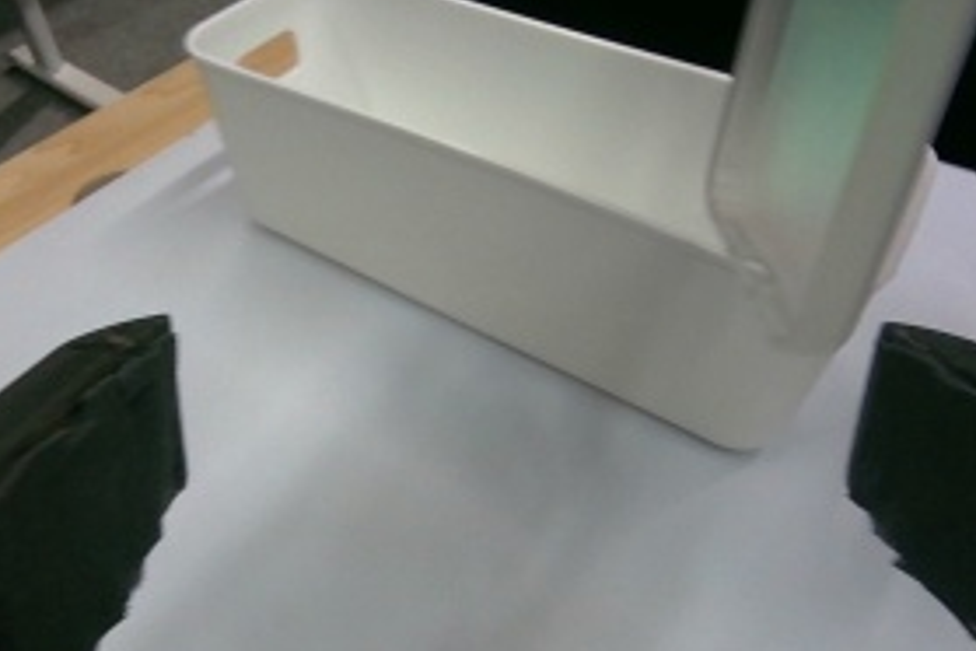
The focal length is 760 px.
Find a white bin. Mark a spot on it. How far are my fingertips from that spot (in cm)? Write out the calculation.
Where the fingertips would meet: at (512, 380), depth ≈ 11.4 cm
White bin: at (522, 246), depth ≈ 26.8 cm
Ahead = object depth - fingertip depth = 26.8 - 11.4 = 15.4 cm
Right of the fingertips ≈ 1.7 cm
Down from the fingertips ≈ -3.7 cm
Total distance = √(ahead² + right² + down²) = √(15.4² + 1.7² + (-3.7)²) = 15.9 cm
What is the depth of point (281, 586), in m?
0.25
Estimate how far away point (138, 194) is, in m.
0.40
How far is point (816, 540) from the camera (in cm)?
26.2
